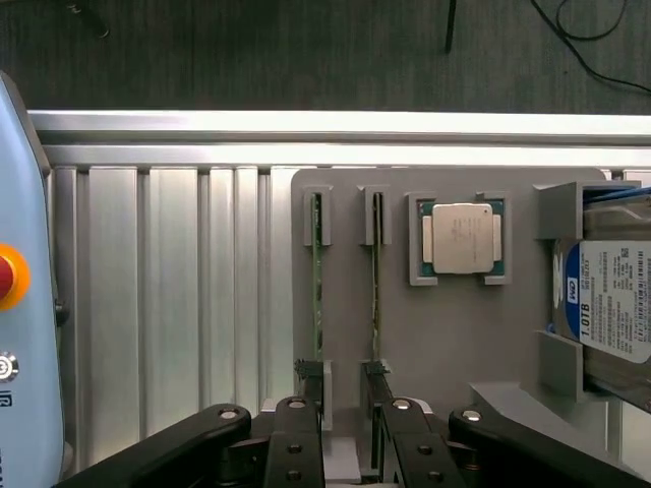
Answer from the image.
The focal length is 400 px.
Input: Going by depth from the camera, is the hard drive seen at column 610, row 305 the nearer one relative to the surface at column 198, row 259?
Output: yep
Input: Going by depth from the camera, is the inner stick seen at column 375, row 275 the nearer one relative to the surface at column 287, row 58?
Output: yep
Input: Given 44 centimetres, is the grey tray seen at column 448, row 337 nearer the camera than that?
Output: yep
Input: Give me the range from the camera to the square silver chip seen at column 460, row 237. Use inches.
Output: I'd estimate 9.7 inches.
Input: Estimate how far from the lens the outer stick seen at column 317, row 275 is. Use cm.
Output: The camera is 24.1 centimetres from the outer stick seen at column 317, row 275.
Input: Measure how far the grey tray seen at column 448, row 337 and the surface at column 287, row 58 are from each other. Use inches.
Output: It comes to 40.4 inches.
